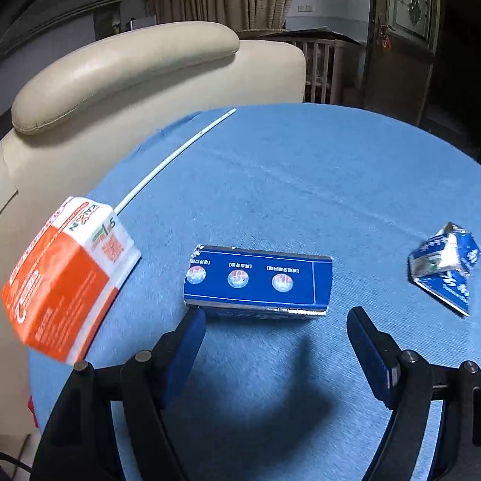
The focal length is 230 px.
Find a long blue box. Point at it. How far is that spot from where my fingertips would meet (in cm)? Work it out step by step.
Where the fingertips would meet: pixel (273, 310), depth ~ 13.1 cm
Long blue box: pixel (258, 283), depth ~ 12.4 cm
Ahead = object depth - fingertip depth = 12.4 - 13.1 = -0.7 cm
Right of the fingertips ~ -0.8 cm
Down from the fingertips ~ -1.7 cm
Total distance = sqrt(ahead**2 + right**2 + down**2) = sqrt((-0.7)**2 + (-0.8)**2 + (-1.7)**2) = 2.0 cm
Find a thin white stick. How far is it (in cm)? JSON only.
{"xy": [169, 160], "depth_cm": 31.7}
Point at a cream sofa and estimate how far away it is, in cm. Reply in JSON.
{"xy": [124, 77], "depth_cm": 24.4}
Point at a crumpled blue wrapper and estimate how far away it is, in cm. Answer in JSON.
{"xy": [445, 262], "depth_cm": 17.1}
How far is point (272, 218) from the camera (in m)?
0.235
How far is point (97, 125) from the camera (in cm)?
27.2
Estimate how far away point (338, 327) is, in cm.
16.2
